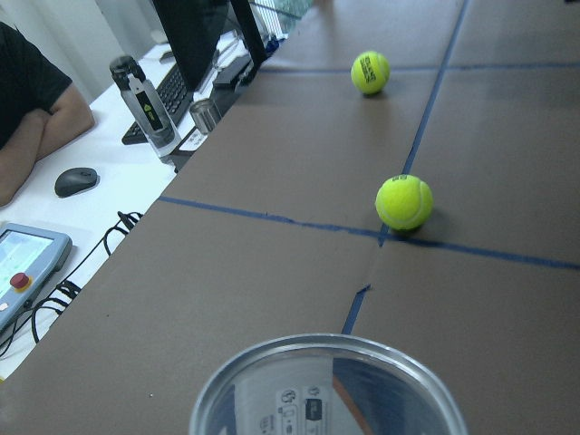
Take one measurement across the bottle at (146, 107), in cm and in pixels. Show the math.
Real size: about 6.5 cm
Edge pixels: (133, 115), (160, 100)
Size in the image = sqrt((160 - 133)^2 + (115 - 100)^2) = 31 px
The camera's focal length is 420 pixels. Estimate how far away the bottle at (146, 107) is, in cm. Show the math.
Depth = focal length * real size / size in the image = 420 * 6.5 / 31 = 88.1 cm
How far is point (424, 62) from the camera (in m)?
0.82
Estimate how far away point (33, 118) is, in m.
1.14
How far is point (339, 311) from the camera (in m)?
0.49
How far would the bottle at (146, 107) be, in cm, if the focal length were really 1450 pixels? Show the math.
Depth = focal length * real size / size in the image = 1450 * 6.5 / 31 = 304.0 cm
